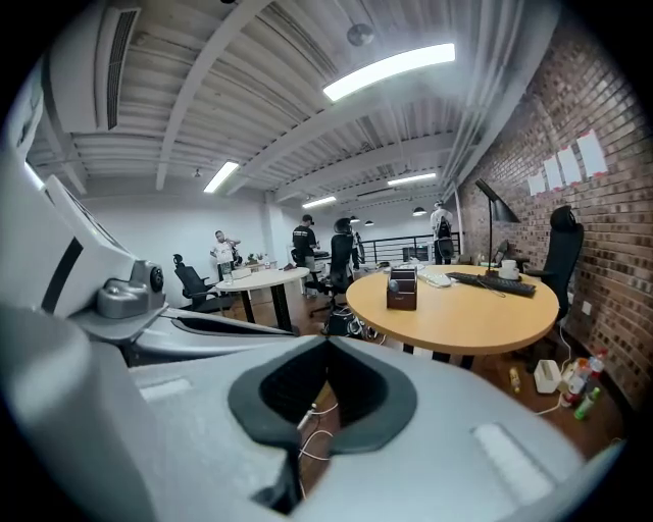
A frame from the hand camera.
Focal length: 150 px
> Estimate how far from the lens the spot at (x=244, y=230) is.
Approximately 4.09 m
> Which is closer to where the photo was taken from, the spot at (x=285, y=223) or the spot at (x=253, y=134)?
The spot at (x=253, y=134)
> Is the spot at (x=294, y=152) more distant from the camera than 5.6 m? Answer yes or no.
No
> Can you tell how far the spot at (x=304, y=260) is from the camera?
Approximately 2.77 m
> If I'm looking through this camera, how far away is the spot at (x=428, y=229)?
Approximately 4.68 m
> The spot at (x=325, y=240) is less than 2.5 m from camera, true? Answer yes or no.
No
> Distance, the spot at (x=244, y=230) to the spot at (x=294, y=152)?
Approximately 2.55 m
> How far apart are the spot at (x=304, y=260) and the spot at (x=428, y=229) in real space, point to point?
Approximately 4.42 m
